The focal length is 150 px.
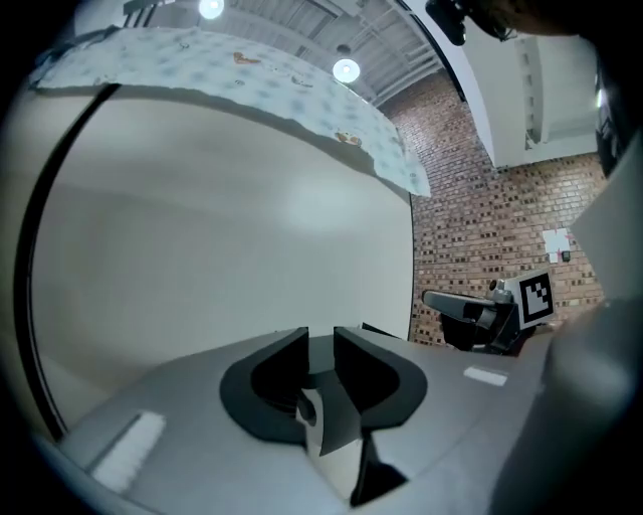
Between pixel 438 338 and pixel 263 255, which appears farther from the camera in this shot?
pixel 438 338

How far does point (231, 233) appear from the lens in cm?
19.0

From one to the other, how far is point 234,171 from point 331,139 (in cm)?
23.0

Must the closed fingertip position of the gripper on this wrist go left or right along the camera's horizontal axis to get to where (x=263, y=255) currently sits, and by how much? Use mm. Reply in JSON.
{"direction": "left", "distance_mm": 92}

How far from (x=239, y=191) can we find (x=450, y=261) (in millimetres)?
2200

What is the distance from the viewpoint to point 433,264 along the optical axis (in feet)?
5.709

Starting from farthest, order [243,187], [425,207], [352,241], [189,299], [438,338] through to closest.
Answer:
1. [425,207]
2. [438,338]
3. [352,241]
4. [243,187]
5. [189,299]

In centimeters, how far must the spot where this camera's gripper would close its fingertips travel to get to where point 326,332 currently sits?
16.6

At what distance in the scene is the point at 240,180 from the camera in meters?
0.201

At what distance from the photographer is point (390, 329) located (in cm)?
34.8

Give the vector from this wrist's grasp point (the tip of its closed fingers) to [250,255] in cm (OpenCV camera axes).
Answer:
(-10.8, -5.2, 9.2)

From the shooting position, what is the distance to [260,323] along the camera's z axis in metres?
0.199

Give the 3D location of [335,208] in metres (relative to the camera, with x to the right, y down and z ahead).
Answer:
(0.026, -0.092, 0.289)

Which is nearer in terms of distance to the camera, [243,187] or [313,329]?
[243,187]

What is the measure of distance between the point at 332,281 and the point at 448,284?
6.507 ft

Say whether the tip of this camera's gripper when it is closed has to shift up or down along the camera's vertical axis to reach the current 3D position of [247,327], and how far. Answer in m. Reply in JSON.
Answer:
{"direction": "down", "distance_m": 0.048}

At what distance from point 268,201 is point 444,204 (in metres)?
2.473

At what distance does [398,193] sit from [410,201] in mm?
80

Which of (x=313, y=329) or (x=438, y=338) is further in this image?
(x=438, y=338)

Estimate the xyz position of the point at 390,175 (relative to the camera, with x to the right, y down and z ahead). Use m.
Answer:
(0.202, -0.236, 0.396)

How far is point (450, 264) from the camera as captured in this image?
1.548 metres

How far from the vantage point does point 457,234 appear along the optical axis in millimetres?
1534

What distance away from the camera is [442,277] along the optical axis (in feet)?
5.228

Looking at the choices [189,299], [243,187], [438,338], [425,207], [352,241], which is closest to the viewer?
[189,299]

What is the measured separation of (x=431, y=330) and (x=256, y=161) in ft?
7.317

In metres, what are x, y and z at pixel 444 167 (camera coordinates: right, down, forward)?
(1.955, -1.403, 1.823)

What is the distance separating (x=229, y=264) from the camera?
186 mm
